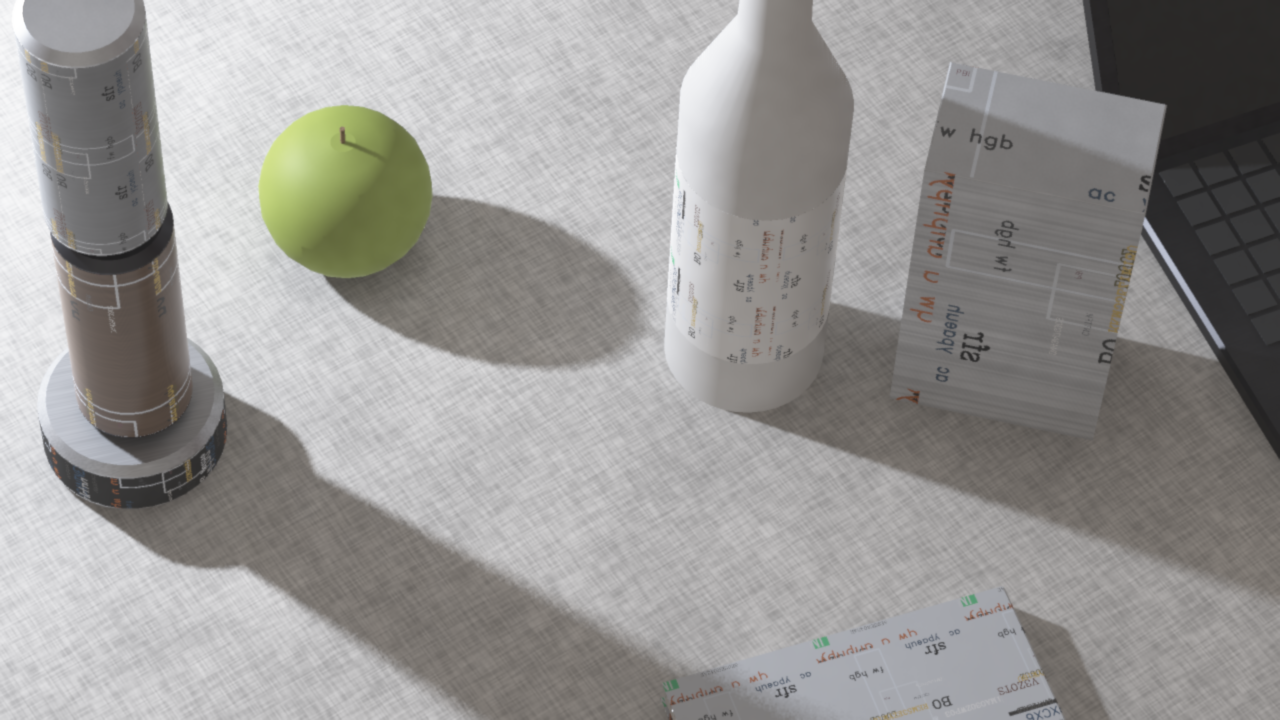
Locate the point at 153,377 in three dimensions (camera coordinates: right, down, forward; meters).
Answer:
(-0.216, 0.008, 1.684)

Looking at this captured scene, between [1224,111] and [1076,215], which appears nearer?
[1076,215]

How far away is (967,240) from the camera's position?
5.506ft

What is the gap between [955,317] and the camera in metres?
1.726

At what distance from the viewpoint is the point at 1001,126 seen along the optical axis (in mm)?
1660

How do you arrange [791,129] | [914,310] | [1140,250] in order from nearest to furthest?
[791,129] < [914,310] < [1140,250]

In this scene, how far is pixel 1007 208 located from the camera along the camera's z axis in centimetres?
165.3

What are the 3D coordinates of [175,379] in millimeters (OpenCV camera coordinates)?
(-208, 9, 1699)

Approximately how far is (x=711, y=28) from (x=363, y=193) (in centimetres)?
24.2

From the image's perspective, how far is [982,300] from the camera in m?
1.711

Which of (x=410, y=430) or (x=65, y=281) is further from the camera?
(x=410, y=430)

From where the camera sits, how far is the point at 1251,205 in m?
1.846

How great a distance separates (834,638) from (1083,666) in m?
0.114

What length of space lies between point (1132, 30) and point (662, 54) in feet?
0.782

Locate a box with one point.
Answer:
(1024, 249)

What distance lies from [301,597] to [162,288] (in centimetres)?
16.7

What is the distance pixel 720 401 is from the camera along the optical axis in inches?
70.03

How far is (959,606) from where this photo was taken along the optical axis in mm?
1709
